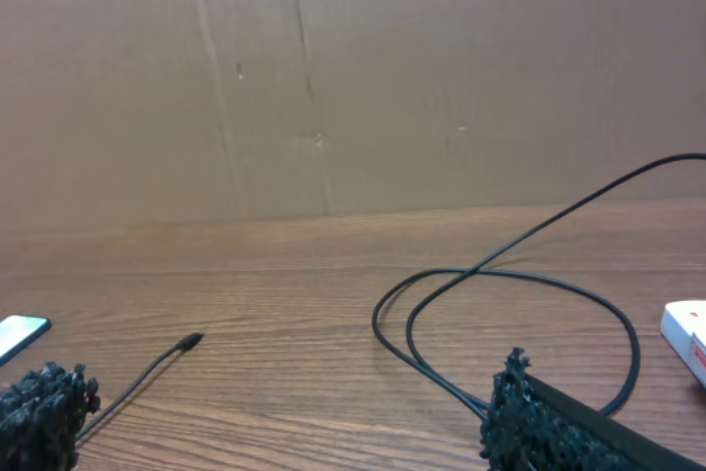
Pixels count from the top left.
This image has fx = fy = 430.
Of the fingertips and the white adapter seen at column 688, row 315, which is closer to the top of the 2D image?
The white adapter seen at column 688, row 315.

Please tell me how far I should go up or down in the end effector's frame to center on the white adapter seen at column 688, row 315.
Down by 11.1 centimetres.

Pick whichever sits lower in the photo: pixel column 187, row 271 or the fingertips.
The fingertips.

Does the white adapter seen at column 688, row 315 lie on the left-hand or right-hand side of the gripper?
Right.

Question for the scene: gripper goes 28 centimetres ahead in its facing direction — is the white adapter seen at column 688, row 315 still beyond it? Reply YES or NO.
NO.

